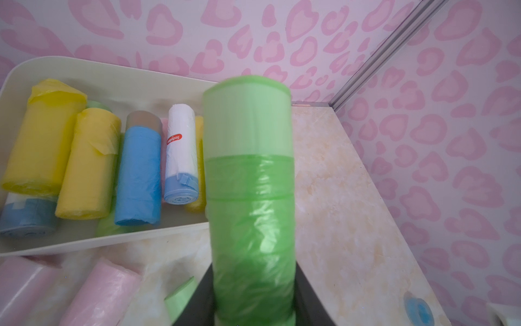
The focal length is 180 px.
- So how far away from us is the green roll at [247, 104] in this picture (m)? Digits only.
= 0.055
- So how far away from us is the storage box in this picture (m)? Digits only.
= 0.325
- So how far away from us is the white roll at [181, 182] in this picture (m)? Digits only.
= 0.238
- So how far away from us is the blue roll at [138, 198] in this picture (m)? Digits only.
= 0.216
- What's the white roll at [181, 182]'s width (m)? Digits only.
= 0.041
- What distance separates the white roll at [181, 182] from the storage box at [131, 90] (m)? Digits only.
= 0.211
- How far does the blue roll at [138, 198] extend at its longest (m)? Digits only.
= 0.123
